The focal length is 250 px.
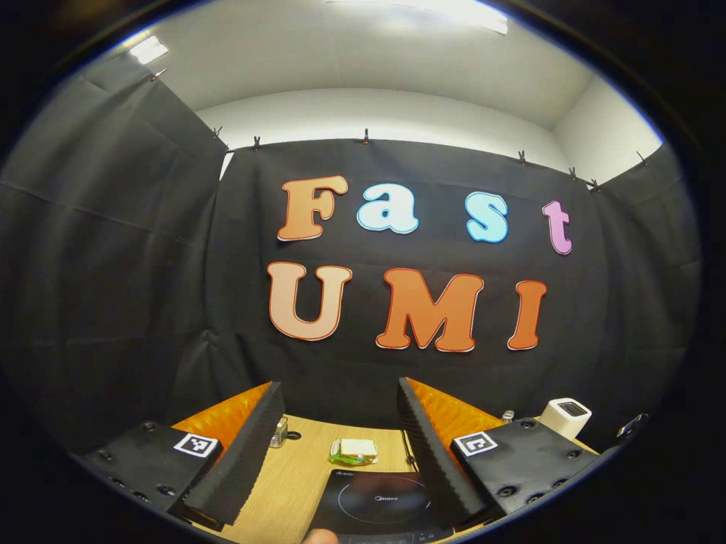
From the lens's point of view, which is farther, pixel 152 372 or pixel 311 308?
pixel 311 308

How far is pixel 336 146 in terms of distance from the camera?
999 mm

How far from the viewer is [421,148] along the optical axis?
0.941 metres

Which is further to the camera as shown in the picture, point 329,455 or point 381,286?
point 381,286

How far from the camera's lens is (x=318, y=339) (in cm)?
79.9

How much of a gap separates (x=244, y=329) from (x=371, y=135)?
124.2 centimetres

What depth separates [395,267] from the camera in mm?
821

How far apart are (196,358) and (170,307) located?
234mm

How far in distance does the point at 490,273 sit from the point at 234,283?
971mm

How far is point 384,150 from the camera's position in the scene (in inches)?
37.75

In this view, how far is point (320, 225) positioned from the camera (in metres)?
0.888

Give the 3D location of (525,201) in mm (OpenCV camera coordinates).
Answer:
(703, -336, 819)

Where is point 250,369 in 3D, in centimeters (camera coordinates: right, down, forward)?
(-43.5, 44.6, 81.2)

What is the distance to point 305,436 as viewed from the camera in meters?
0.603

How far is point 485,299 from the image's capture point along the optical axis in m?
0.777

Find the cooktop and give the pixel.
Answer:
(380, 502)

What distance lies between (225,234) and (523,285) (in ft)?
3.903

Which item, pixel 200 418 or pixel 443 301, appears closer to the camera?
pixel 200 418
